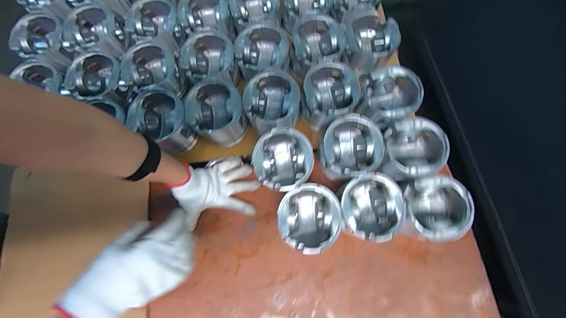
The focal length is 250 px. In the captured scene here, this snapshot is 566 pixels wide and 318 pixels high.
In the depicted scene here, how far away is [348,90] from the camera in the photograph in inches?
19.67

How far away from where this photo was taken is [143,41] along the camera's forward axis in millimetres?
514

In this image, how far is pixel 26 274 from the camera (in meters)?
0.496

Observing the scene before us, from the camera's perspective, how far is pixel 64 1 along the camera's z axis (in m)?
0.578

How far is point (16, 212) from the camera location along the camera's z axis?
538 millimetres

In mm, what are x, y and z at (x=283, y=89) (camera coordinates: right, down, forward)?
(0, -148, 526)

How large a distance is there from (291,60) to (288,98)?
127 millimetres

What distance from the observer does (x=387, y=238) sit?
413mm

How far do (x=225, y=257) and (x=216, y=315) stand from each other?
103 mm

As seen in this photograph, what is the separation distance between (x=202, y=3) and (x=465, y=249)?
776 mm

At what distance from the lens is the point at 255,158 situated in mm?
452

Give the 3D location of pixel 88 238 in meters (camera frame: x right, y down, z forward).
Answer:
(-0.433, 0.176, 0.554)

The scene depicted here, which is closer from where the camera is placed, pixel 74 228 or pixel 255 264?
pixel 255 264

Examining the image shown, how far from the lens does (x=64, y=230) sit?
1.817 ft

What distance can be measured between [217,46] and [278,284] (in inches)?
20.42

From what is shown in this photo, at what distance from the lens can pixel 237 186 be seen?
0.518 metres

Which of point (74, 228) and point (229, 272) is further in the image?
point (74, 228)

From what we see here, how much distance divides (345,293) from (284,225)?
19.6 centimetres

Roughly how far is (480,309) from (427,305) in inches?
3.80

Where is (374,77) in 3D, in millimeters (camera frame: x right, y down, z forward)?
(180, -162, 493)
